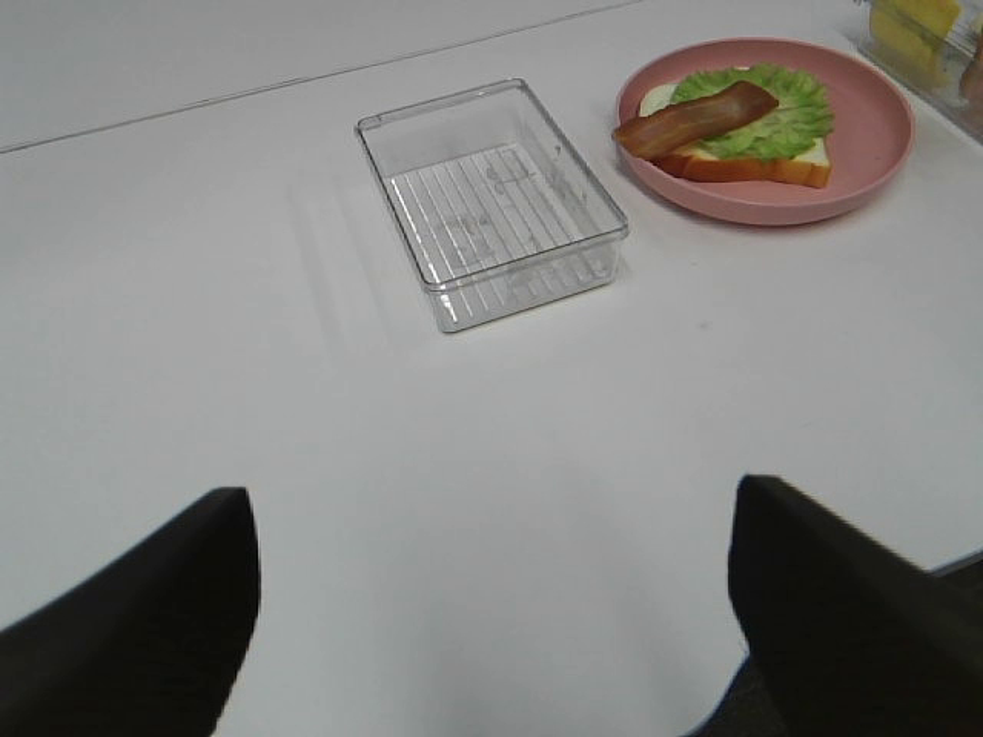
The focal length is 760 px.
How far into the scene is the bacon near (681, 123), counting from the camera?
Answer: Approx. 0.536 meters.
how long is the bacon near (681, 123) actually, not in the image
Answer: Approx. 0.116 meters.
